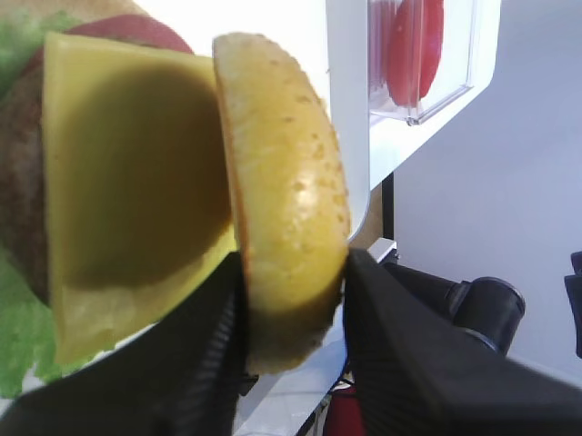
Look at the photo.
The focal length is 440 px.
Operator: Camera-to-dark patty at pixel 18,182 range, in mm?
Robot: That's 112 mm.
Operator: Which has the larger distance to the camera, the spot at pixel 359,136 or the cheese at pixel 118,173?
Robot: The spot at pixel 359,136 sits farther back.
